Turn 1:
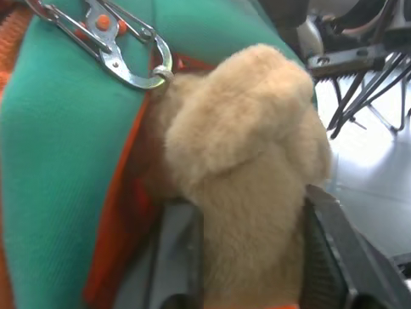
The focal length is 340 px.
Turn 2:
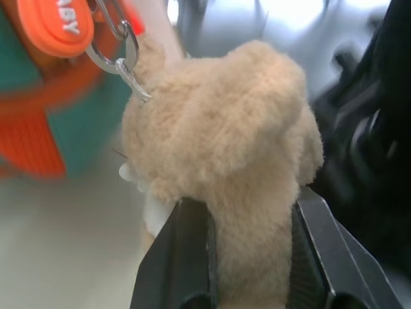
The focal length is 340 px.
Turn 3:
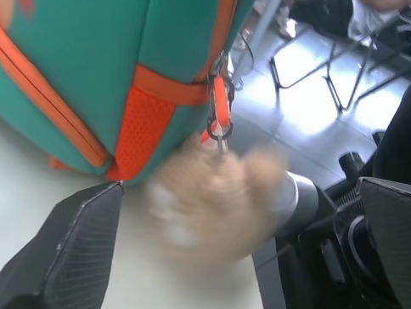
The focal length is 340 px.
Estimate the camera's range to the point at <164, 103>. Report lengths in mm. 177 mm
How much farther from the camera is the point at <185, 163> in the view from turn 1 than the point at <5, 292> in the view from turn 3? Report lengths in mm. 22 mm
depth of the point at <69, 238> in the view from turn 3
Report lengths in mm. 65 mm
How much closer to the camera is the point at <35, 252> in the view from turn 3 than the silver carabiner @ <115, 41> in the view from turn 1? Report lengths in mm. 21 mm
